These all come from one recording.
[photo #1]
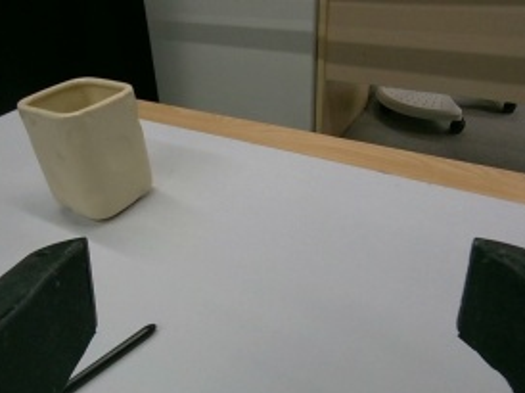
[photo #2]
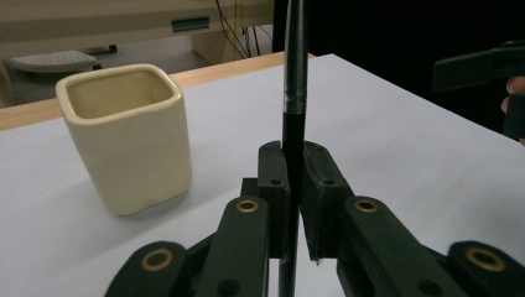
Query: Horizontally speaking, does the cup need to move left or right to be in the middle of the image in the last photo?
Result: Right
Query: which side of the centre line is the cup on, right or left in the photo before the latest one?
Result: Left
